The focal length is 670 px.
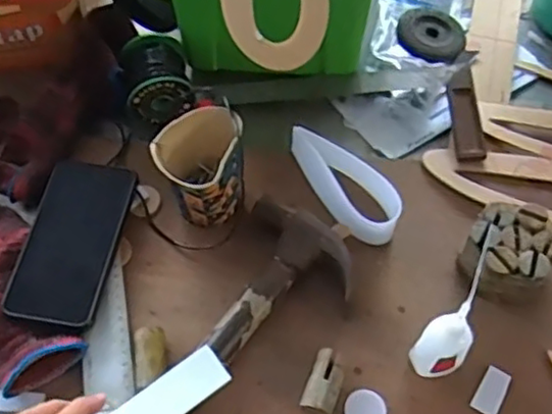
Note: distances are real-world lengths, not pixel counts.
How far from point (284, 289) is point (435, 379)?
0.142m

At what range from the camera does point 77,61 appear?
0.697 meters

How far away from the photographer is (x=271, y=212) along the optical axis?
1.979 ft

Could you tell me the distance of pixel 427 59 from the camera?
0.735 meters

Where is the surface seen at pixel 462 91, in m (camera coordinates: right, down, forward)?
(0.186, -0.115, 0.684)

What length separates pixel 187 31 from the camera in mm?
687

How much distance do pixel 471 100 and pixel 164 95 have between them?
0.304m

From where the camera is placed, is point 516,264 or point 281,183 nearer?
point 516,264

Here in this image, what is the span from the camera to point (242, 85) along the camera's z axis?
73.2 cm

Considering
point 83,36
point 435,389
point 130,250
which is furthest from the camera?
point 83,36

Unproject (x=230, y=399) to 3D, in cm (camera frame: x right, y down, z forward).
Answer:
(-3.7, 15.5, 54.2)

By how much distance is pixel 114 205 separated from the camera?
23.72 inches

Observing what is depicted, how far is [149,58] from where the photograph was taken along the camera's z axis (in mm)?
686

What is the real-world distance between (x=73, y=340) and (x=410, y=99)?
0.404 m

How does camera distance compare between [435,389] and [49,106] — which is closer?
[435,389]

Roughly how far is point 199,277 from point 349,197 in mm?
152

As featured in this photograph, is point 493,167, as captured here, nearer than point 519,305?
No

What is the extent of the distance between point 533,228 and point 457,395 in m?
0.148

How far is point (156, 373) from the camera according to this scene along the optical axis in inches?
20.88

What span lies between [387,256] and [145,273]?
218mm

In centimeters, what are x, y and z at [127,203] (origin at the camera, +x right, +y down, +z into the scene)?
(-13.6, -0.3, 60.8)

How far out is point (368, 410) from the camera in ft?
1.737

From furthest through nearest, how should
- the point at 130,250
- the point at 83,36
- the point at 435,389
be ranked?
the point at 83,36
the point at 130,250
the point at 435,389
